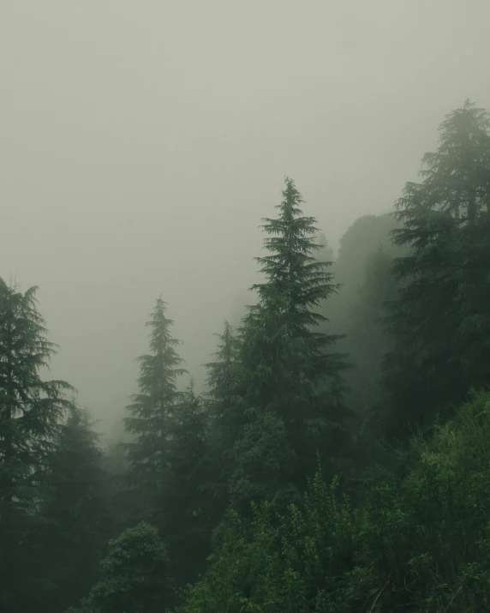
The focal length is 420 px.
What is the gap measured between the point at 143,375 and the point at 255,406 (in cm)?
1472

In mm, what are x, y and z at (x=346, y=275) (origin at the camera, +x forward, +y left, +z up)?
(42406, -10250, 3114)

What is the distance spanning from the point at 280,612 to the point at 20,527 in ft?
45.0

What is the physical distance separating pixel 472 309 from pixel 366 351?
15932 millimetres

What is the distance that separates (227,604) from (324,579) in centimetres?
139

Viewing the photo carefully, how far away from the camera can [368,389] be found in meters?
22.5

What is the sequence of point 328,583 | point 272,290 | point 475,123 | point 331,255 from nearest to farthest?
point 328,583, point 272,290, point 475,123, point 331,255

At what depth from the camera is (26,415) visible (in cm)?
1617

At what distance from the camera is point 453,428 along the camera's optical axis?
33.0 ft

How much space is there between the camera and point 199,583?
7172mm

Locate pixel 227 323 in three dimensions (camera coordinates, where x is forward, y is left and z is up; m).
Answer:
(27.83, 1.16, -1.14)

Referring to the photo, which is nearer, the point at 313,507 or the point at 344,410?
the point at 313,507

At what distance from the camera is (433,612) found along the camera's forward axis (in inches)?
173

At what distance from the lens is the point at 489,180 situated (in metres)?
16.5

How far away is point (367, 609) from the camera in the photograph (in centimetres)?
494

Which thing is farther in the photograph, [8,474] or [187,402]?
[187,402]

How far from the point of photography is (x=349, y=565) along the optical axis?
5.58 m

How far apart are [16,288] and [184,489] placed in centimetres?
1179

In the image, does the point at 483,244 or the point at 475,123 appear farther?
the point at 475,123

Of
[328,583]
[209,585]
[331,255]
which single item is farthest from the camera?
[331,255]

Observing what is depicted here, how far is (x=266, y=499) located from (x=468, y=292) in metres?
8.91

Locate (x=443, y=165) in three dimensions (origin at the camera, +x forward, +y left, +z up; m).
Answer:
(18.89, -8.92, 6.36)

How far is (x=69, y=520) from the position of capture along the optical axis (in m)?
21.3
